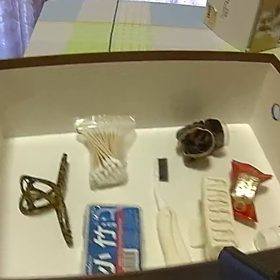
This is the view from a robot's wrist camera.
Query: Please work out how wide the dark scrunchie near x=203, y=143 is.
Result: 5.9cm.
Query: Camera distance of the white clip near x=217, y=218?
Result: 31.3cm.
